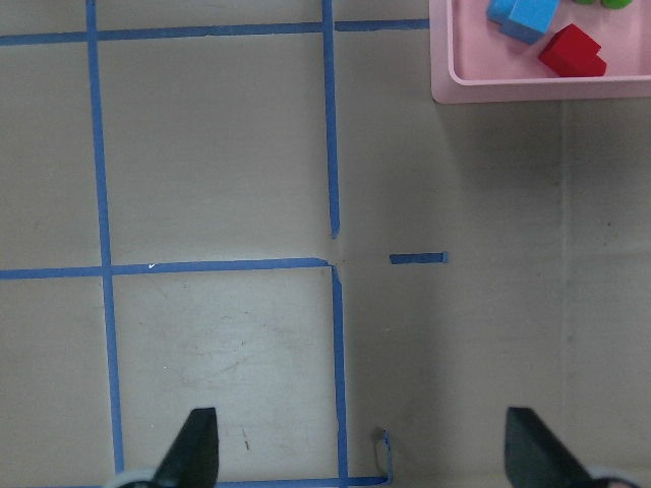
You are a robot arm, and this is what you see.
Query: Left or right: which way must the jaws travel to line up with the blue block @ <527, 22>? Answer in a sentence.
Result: I'm going with right.
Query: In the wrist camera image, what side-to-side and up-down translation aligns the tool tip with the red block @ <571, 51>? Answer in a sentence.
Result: Move 21.7 cm to the right and 20.9 cm up to align with the red block @ <571, 51>.
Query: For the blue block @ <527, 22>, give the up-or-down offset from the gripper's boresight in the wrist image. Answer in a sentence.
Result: You need 23.5 cm up.
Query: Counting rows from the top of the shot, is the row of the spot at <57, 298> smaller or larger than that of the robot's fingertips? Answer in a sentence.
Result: The row number is smaller for the spot at <57, 298>.
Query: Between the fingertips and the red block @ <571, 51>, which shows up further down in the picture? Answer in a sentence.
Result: The fingertips are further down in the picture.
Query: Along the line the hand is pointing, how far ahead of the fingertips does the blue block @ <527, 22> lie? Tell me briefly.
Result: Approx. 31.4 cm.
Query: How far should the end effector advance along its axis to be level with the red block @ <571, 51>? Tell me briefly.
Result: 31.6 cm in the pointing direction.
